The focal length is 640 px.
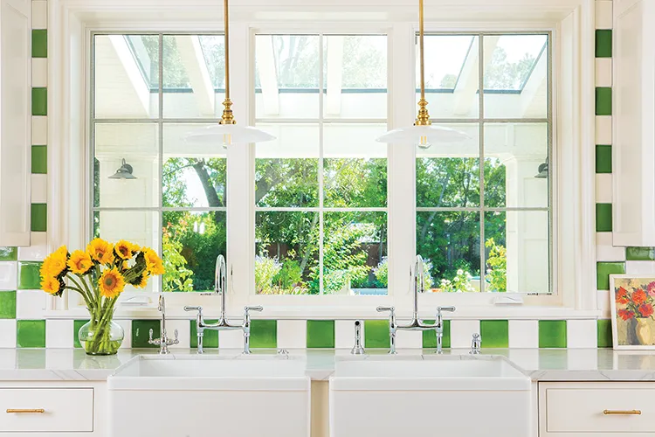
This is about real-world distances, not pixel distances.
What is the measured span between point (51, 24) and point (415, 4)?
1.50 meters

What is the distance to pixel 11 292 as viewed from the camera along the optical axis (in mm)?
2633

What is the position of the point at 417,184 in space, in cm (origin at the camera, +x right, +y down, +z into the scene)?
(39, -15, 278)

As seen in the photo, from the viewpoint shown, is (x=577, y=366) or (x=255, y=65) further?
(x=255, y=65)

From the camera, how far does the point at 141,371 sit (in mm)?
2361

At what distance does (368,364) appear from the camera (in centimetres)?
238

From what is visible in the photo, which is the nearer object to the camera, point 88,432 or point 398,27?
point 88,432

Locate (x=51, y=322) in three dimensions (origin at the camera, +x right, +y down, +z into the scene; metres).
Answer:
(-1.13, 0.42, 2.61)

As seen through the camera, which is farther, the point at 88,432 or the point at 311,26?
the point at 311,26

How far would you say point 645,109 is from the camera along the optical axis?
2338 millimetres

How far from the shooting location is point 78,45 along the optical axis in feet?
8.95

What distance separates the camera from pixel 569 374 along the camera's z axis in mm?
2090

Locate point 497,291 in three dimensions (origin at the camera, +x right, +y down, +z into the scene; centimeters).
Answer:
(74, 32, 276)

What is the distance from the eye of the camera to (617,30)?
256cm

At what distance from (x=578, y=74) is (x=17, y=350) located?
2.54 meters

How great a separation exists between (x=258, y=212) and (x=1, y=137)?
1033 millimetres

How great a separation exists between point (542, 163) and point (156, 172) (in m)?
1.68

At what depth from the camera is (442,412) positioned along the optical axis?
203 cm

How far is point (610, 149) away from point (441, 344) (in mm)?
1056

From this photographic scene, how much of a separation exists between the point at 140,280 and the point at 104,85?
934 millimetres

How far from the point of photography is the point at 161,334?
8.30 feet
